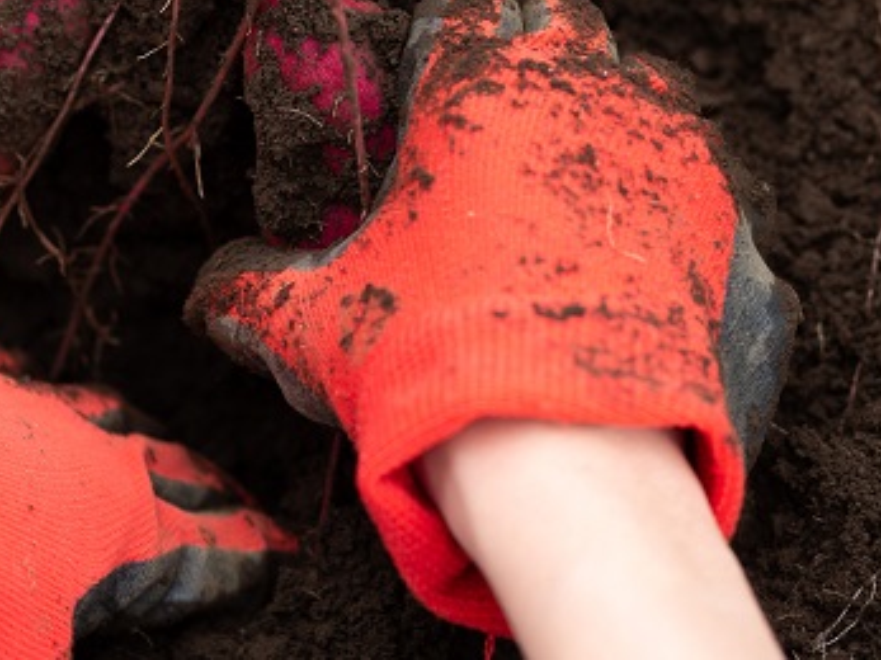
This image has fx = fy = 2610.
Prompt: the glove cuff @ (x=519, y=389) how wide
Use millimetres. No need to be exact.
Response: 83 mm

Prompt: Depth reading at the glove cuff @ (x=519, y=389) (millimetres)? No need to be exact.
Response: 571 mm

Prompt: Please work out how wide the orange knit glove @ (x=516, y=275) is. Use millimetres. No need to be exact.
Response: 111 mm

